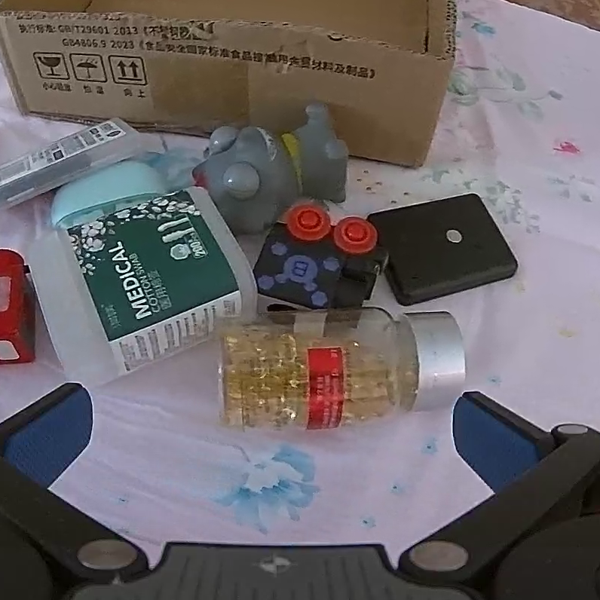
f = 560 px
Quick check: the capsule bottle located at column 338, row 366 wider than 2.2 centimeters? Yes
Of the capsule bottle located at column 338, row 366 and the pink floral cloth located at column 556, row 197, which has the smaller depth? The nearer one is the capsule bottle.
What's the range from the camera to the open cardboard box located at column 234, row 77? That's 27.2 centimeters.
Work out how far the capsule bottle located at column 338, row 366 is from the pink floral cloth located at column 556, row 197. roughly 19.3 centimeters
